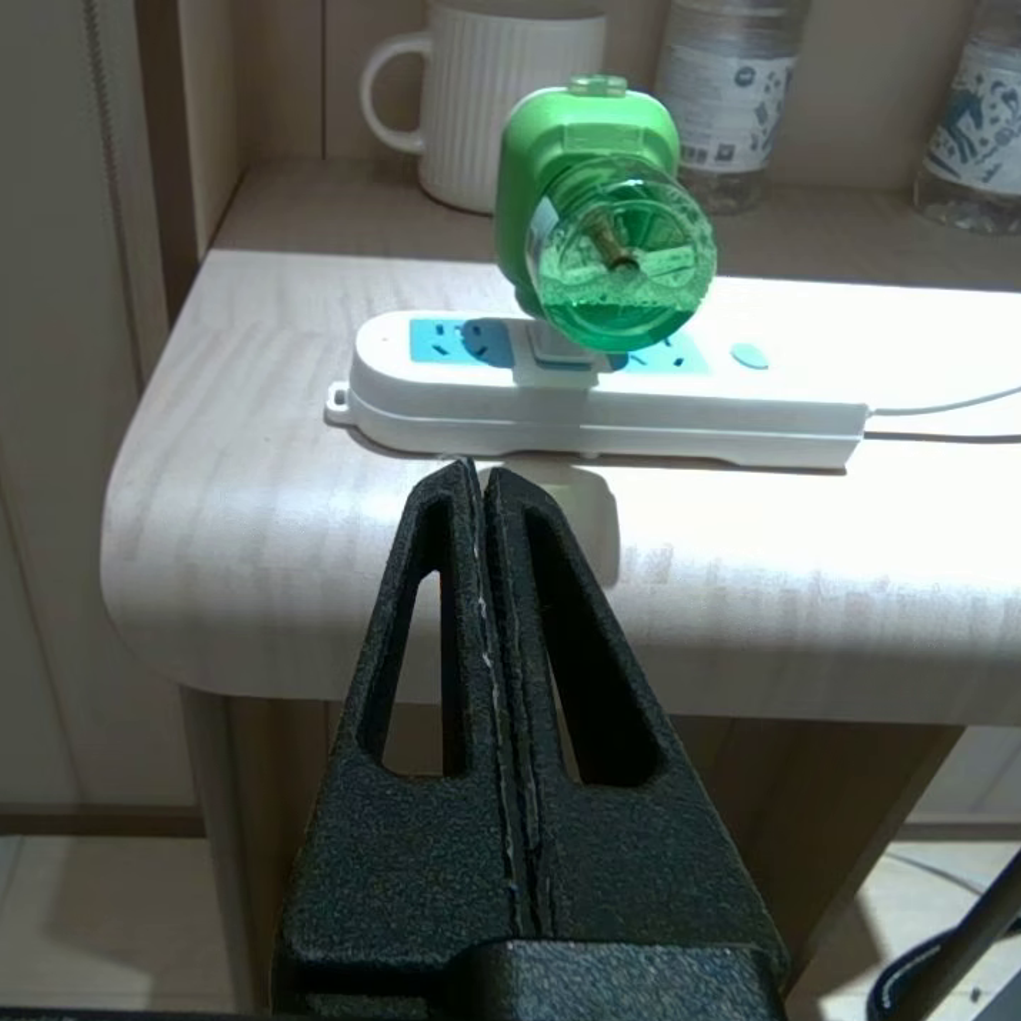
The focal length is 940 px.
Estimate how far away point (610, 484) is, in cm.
29.8
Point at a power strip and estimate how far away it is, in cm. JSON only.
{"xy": [470, 383], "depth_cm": 28.9}
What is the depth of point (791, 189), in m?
0.537
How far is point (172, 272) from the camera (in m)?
0.413
